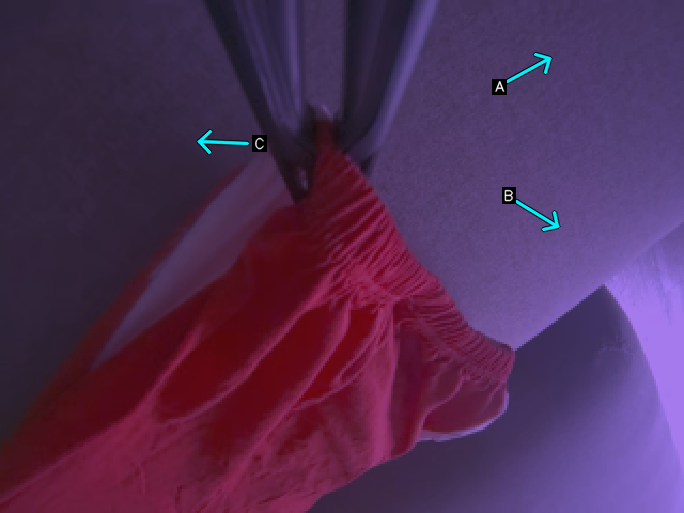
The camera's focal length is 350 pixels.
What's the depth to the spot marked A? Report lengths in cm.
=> 13.5
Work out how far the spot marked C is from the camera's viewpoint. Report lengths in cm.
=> 12.0
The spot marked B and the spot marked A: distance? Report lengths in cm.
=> 8.5
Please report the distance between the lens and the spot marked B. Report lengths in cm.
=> 18.4
